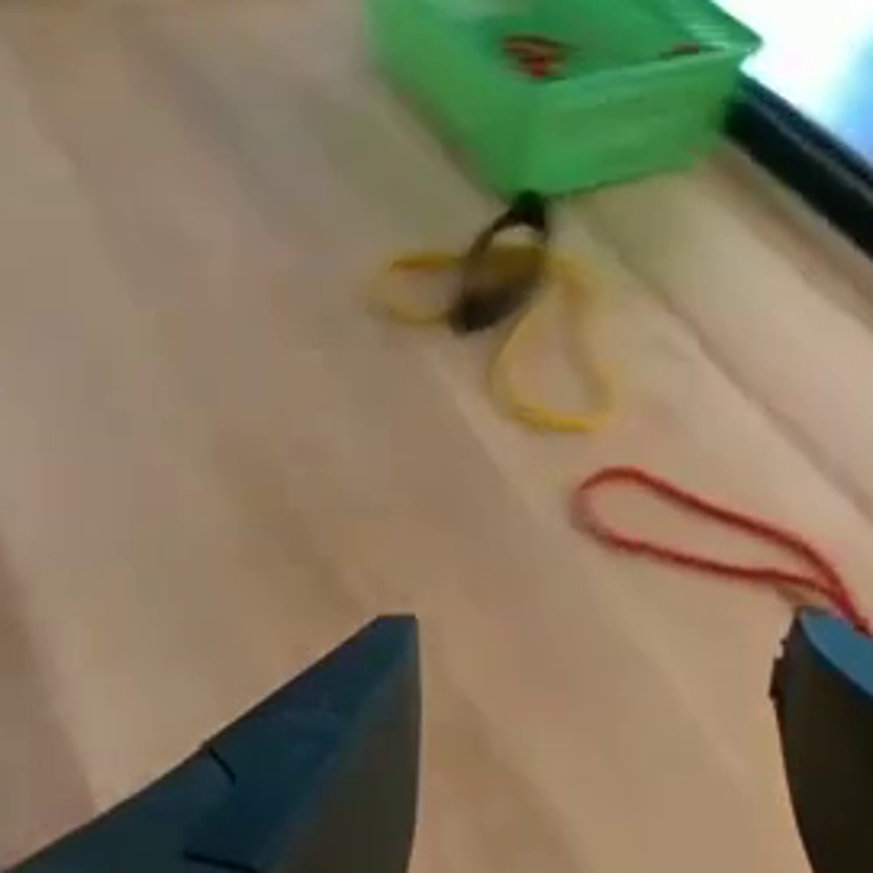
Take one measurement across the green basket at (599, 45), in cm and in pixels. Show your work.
Actual size ≈ 15.3 cm
Opposite edges: (375, 45), (755, 45)
Size in the image = 755 - 375 = 380 px
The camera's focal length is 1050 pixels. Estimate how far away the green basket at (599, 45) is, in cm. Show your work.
Distance = focal length · actual size / size in the image = 1050 · 15.3 / 380 = 42.3 cm
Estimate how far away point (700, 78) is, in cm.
37.9
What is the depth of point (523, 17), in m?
0.482
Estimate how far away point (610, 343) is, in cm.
35.1
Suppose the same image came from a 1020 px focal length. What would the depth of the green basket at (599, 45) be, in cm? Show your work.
Distance = focal length · actual size / size in the image = 1020 · 15.3 / 380 = 41.1 cm
